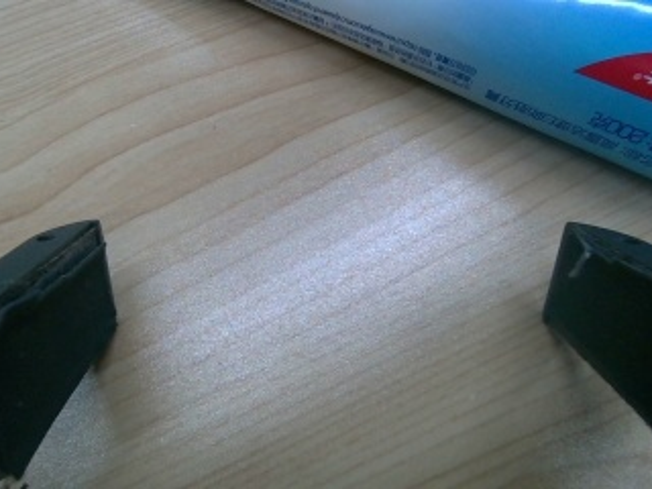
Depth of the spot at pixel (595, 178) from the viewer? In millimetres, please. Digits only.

118

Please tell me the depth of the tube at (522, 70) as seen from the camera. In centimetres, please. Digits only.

10.1

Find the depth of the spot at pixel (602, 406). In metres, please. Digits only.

0.096

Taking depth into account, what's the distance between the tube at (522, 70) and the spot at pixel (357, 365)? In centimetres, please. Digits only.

7.5

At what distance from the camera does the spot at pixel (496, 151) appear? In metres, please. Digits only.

0.119

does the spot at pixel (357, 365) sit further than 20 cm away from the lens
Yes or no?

no

